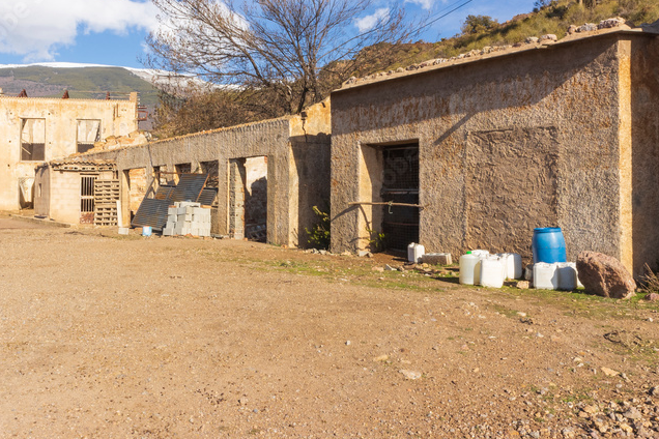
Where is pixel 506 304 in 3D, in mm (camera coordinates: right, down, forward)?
(2007, 964, 7067)

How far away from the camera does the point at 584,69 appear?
8156 mm

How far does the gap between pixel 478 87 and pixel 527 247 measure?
2.59 m

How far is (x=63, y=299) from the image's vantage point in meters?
7.20

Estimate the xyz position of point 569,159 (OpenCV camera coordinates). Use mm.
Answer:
(3277, -830, 8397)

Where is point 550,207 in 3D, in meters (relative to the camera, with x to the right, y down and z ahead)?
(3.11, -0.18, 8.66)

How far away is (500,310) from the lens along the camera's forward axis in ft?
22.2

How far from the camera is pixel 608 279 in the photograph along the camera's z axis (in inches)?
294

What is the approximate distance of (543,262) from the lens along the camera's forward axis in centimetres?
827

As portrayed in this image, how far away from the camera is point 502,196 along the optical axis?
920cm

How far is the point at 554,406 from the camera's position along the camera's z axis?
4103 mm

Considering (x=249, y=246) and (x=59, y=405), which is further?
(x=249, y=246)

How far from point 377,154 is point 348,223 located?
1.50m

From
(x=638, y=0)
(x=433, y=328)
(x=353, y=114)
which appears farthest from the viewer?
(x=638, y=0)

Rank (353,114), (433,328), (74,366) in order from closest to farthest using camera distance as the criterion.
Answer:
(74,366) < (433,328) < (353,114)

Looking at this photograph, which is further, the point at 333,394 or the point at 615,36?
the point at 615,36

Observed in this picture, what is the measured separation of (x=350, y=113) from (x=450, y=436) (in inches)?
358

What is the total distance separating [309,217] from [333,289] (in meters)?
5.93

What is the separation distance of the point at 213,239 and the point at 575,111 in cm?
995

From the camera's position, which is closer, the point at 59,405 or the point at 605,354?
the point at 59,405

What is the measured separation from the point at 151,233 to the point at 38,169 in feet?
41.9

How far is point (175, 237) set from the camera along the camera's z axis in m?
16.2

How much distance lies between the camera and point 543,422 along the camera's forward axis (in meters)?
3.85
